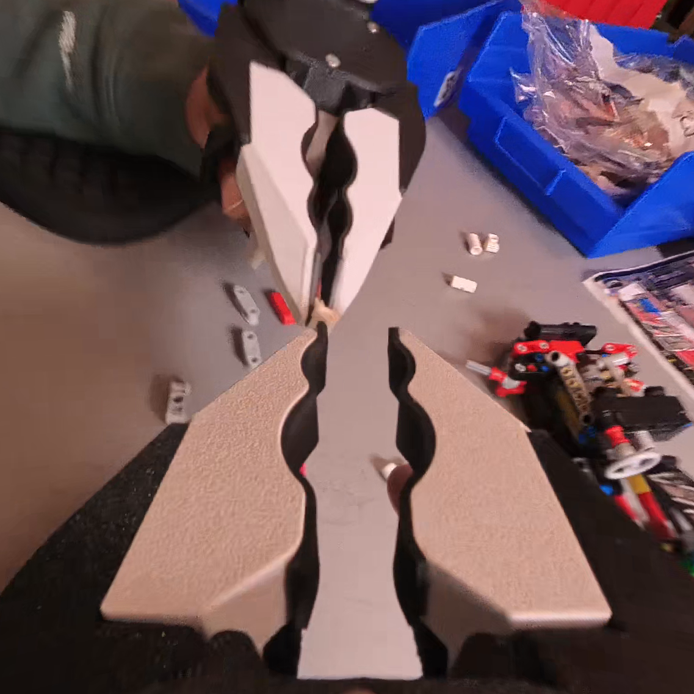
I need the actual distance from the spot at pixel column 269, row 505 to the spot at pixel column 516, row 592, not the on-screen one. Report lengths in meters. Round it.
0.04
distance from the spot at pixel column 270, row 406 to the spot at pixel column 191, row 267? Report lengths in meters. Round it.
0.22
What's the distance from my viewpoint to the spot at pixel column 505, row 481? Report lengths in meters. Round it.
0.08
What is the depth value of the spot at pixel column 191, row 267? Report lengths in meters. Round it.
0.30
Depth to the spot at pixel column 543, row 475, please. Report lengths in meters. Round it.
0.08
